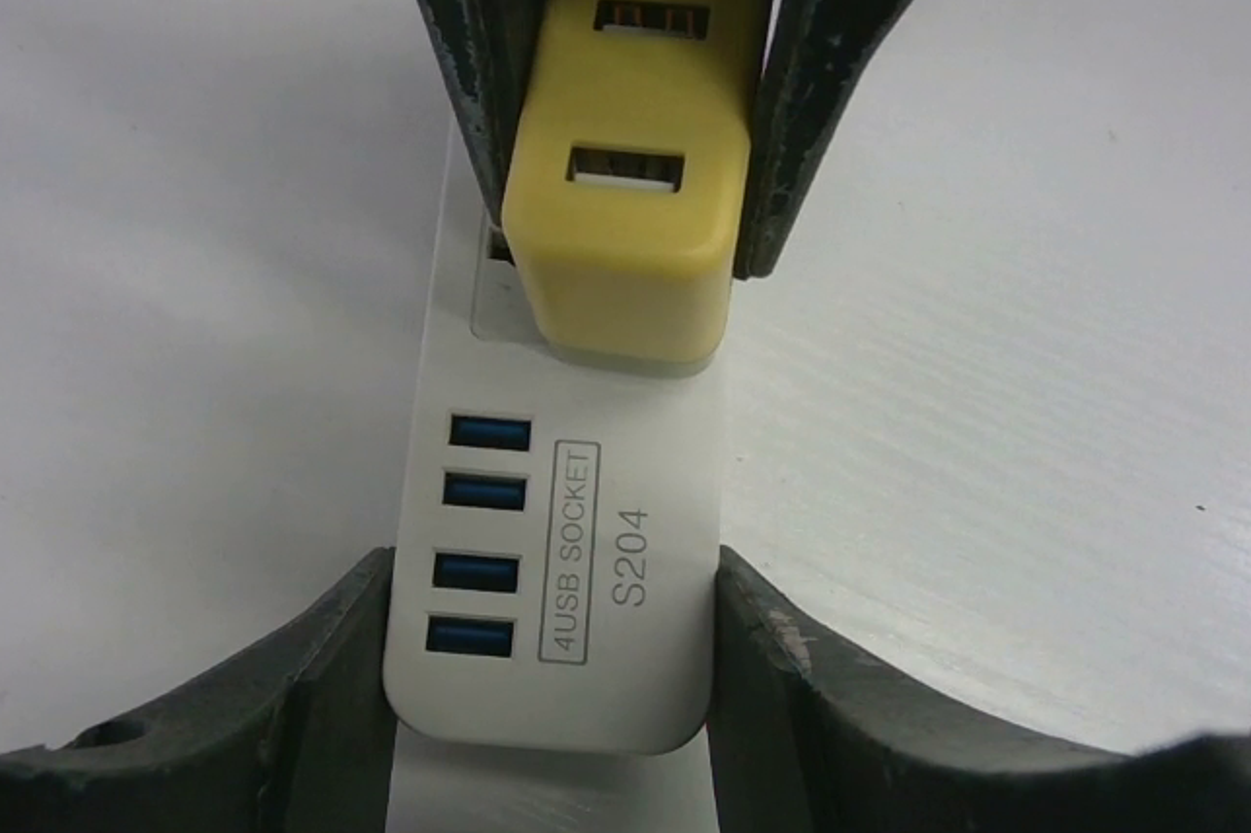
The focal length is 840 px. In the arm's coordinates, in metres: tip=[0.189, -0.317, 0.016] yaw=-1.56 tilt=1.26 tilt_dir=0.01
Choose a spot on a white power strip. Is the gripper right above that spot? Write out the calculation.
White power strip: pixel (557, 553)
Spot straight below the gripper: (556, 565)
Error right in the image ≈ -0.001 m
Error up in the image ≈ -0.004 m
Image right, in the arm's axes = (cos(yaw), sin(yaw)) = (cos(-1.56), sin(-1.56)) = (0.011, -1.000)
Image up, in the arm's axes = (-sin(yaw), cos(yaw)) = (1.000, 0.011)
Move = error right × image right + error up × image up = -0.001 × (0.011, -1.000) + (-0.004) × (1.000, 0.011) = (-0.004, 0.001) m
New position = tip + move = (0.189, -0.317) + (-0.004, 0.001) = (0.185, -0.316) m
Distance to move = √((-0.004)² + 0.001²) = 0.004 m
Lined up (within 0.02 m)? 0.004 < 0.02, so yes
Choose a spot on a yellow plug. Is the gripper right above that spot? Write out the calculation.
Yellow plug: pixel (631, 141)
Spot straight below the gripper: (556, 565)
Error right in the image ≈ 0.006 m
Error up in the image ≈ 0.029 m
Image right, in the arm's axes = (cos(yaw), sin(yaw)) = (cos(-1.56), sin(-1.56)) = (0.011, -1.000)
Image up, in the arm's axes = (-sin(yaw), cos(yaw)) = (1.000, 0.011)
Move = error right × image right + error up × image up = 0.006 × (0.011, -1.000) + 0.029 × (1.000, 0.011) = (0.029, -0.006) m
New position = tip + move = (0.189, -0.317) + (0.029, -0.006) = (0.218, -0.323) m
Distance to move = √(0.029² + (-0.006)²) = 0.030 m
Lined up (within 0.02 m)? 0.030 ≥ 0.02, so no
